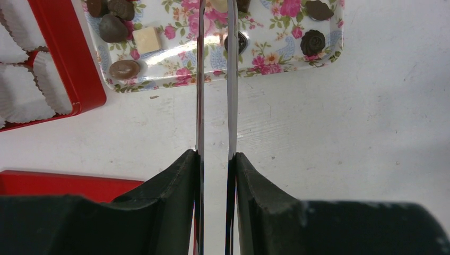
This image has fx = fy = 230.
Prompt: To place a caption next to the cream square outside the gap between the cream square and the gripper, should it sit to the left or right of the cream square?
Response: left

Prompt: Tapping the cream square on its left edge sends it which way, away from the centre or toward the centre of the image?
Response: toward the centre

